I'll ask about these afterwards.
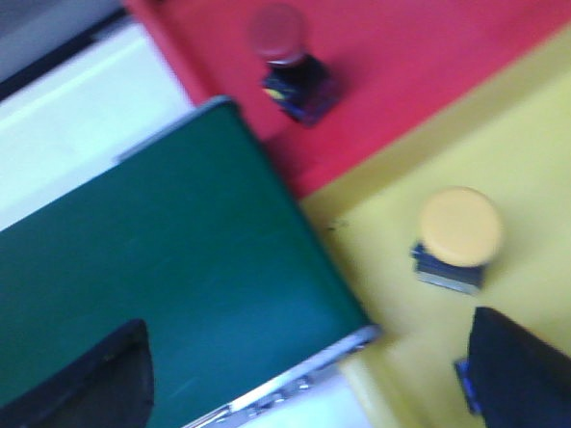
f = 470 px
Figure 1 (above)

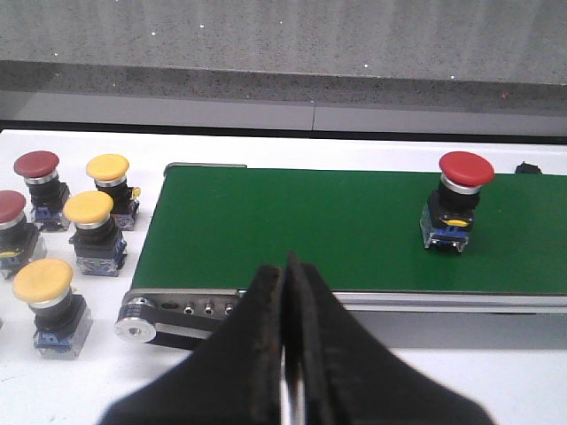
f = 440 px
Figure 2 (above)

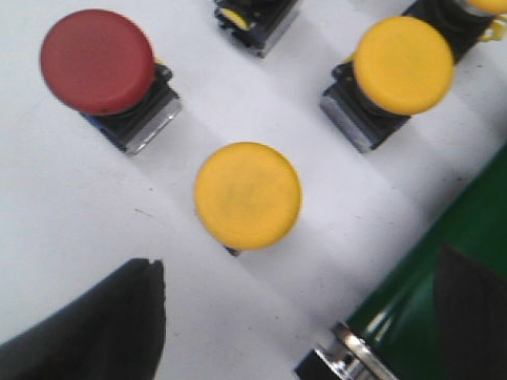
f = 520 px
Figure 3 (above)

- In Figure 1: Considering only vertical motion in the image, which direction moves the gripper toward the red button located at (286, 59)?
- Up.
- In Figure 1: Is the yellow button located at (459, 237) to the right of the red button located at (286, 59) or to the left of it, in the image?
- Right.
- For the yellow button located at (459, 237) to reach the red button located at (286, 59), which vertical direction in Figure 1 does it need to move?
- Up.
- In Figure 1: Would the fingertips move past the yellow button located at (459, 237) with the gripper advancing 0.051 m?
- No.
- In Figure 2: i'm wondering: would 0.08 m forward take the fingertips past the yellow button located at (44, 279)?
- No.
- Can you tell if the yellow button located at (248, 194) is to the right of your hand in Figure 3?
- No.
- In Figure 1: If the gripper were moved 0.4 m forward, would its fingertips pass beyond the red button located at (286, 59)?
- Yes.
